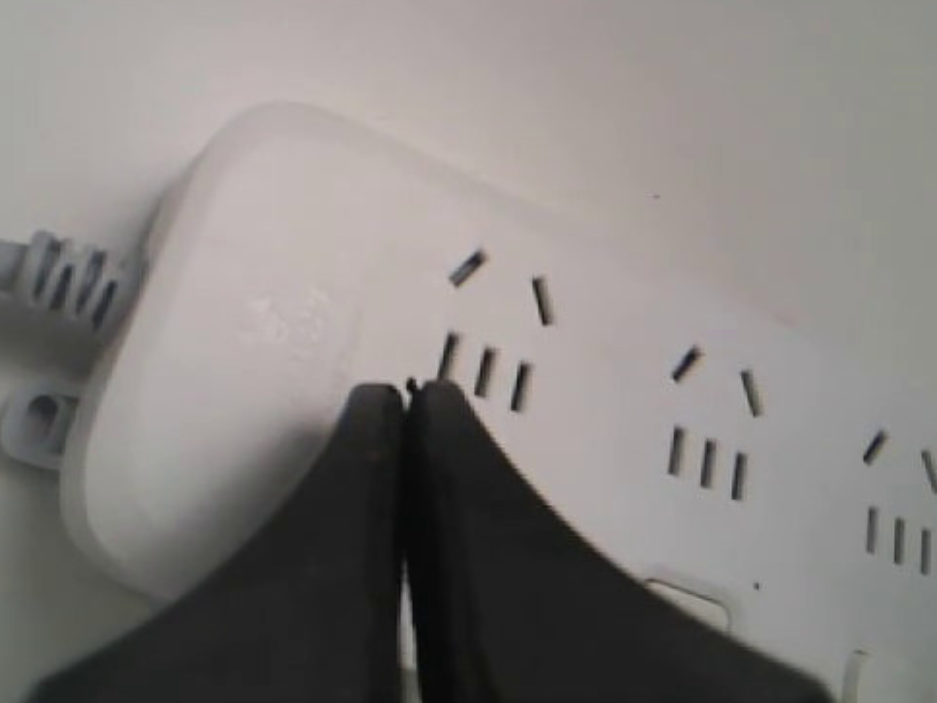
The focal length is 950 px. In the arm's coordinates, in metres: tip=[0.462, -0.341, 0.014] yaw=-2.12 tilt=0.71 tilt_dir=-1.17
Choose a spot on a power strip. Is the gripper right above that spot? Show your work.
Power strip: pixel (264, 305)
Where the gripper would land: (283, 478)
Error right in the image ≈ -0.012 m
Error up in the image ≈ 0.025 m
Image right, in the arm's axes = (cos(yaw), sin(yaw)) = (cos(-2.12), sin(-2.12)) = (-0.522, -0.853)
Image up, in the arm's axes = (-sin(yaw), cos(yaw)) = (0.853, -0.522)
Move = error right × image right + error up × image up = -0.012 × (-0.522, -0.853) + 0.025 × (0.853, -0.522) = (0.028, -0.003) m
New position = tip + move = (0.462, -0.341) + (0.028, -0.003) = (0.490, -0.344) m
Length of the move = √(0.028² + (-0.003)²) = 0.028 m
Lined up (within 0.02 m)? 0.028 ≥ 0.02, so no
